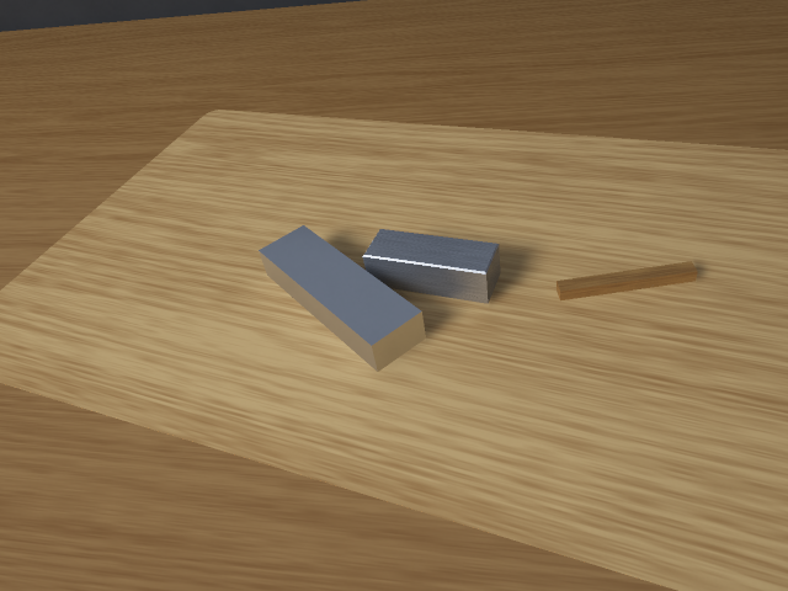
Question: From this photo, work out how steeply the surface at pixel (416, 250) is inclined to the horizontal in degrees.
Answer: 0°

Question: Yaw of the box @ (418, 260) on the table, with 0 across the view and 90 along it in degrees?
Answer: 22°

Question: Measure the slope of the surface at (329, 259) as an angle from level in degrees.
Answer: 0°

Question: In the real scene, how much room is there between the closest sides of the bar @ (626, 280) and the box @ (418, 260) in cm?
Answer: 3 cm

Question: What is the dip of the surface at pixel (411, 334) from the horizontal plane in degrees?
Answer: 90°

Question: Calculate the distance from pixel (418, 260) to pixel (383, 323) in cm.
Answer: 5 cm

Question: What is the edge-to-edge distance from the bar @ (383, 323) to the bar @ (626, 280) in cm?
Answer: 8 cm

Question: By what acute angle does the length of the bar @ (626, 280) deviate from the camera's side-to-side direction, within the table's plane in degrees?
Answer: 3°

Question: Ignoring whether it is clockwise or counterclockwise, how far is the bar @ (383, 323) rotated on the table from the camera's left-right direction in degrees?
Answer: 51°

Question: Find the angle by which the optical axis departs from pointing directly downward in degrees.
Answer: 48°

